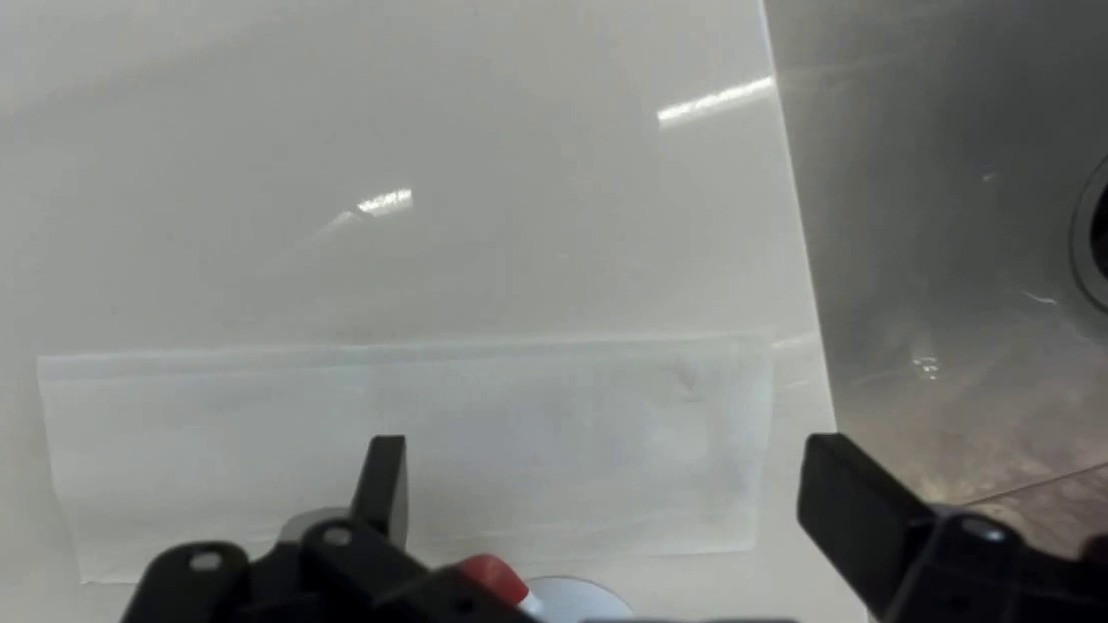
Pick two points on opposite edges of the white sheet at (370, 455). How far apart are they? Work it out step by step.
Actual size ≈ 23.6 cm
Opposite edges: (52, 471), (767, 436)
Apparent size = sqrt((767 - 52)^2 + (471 - 436)^2) = 716 px
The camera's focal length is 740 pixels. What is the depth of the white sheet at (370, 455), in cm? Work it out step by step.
Distance = focal length * actual size / apparent size = 740 * 23.6 / 716 = 24.4 cm
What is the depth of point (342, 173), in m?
0.219
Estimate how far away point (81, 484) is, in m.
0.244
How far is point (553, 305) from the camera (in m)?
0.231
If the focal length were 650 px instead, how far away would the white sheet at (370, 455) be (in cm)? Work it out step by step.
Distance = focal length * actual size / apparent size = 650 * 23.6 / 716 = 21.4 cm
